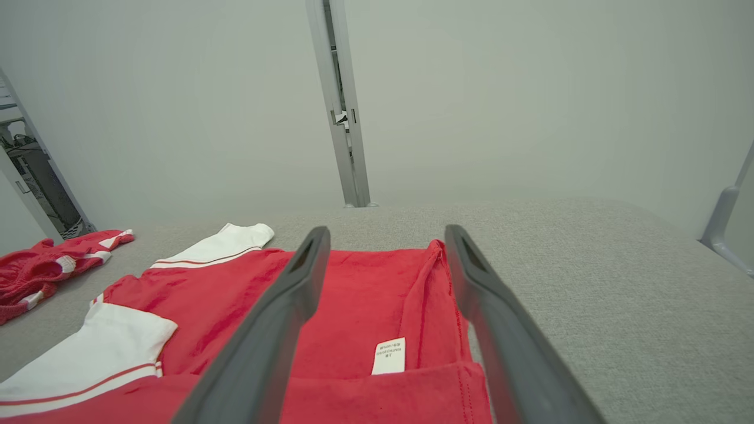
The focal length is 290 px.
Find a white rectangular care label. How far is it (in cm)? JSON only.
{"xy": [391, 349], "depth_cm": 24.1}
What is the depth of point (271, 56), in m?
0.69
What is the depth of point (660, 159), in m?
0.69
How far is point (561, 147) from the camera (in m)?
0.71
